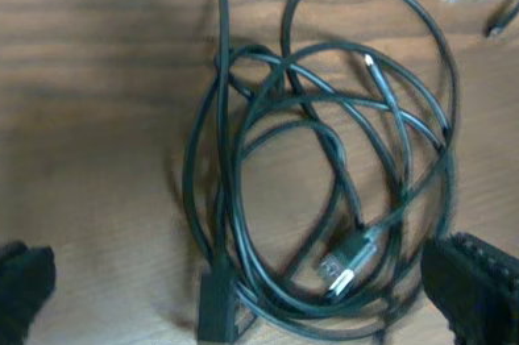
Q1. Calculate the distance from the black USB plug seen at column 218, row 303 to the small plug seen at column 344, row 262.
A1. approximately 7.0cm

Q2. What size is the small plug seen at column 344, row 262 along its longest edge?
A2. approximately 3.0cm

